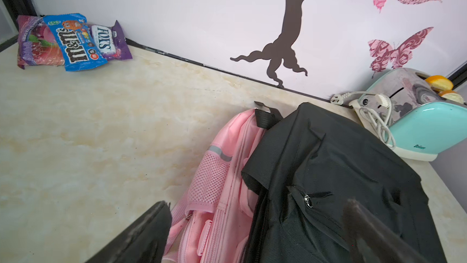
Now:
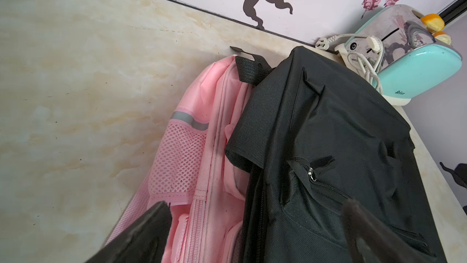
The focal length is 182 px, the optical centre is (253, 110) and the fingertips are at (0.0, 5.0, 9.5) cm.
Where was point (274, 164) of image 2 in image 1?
[276, 187]
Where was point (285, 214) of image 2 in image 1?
[283, 229]
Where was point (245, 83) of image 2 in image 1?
[261, 128]
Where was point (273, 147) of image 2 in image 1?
[276, 175]
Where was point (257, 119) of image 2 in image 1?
[265, 154]
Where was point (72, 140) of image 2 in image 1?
[143, 161]
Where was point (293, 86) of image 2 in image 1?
[298, 132]
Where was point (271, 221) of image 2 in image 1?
[269, 227]
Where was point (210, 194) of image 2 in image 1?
[228, 208]
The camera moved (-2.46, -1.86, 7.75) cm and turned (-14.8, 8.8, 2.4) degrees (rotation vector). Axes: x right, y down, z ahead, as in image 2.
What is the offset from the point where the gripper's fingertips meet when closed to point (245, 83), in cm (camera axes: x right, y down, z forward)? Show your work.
Match in image 1: (261, 128)
Lens distortion: small, but non-square pixels can throw off triangulation
Estimated depth ≈ 23.7 cm
Right of the camera ≈ -1.0 cm
Down from the camera ≈ -3.3 cm
From the fingertips = (right, down, depth) − fingertips = (-1.0, -3.3, 23.7) − (0.0, 5.0, 9.5) = (-1.0, -8.3, 14.2) cm
Is that point where the fingertips would close? no
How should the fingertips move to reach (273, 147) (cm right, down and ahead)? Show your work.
Match in image 1: (276, 175)
Lens distortion: small
Without the rotation = (276, 175) rotated by (14.8, -8.8, -2.4) degrees = (249, 125)
Shift in x = 249 − 273 = -24 px
Pixels from centre = 249 − 253 = -4 px
Depth = (focal length × move right − pixels from centre × move ahead) / shift = (182 × (-2.46) − (-4) × 7.75) / (-24) = (-447.72 − (-31)) / (-24) = -416.72 / (-24) = 17.4 cm
Right of the camera ≈ 1.9 cm
Down from the camera ≈ 3.3 cm
From the fingertips = (right, down, depth) − fingertips = (1.9, 3.3, 17.4) − (0.0, 5.0, 9.5) = (1.9, -1.7, 7.9) cm
Is that point where the fingertips would close? no
